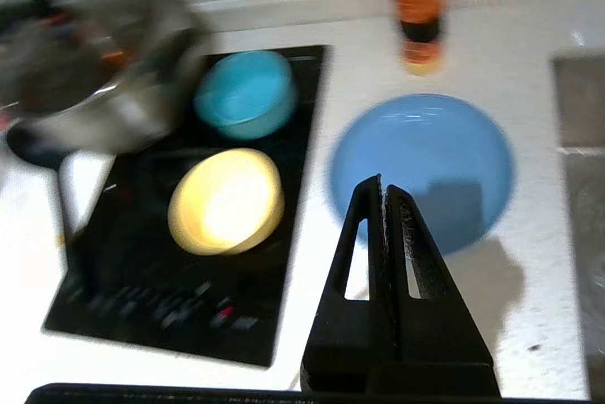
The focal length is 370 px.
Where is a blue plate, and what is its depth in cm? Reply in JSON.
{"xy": [422, 151], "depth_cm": 42.3}
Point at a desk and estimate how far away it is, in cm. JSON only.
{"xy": [544, 292], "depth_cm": 34.4}
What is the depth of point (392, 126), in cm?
44.2
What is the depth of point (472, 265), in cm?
36.8
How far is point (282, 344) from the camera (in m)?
0.379
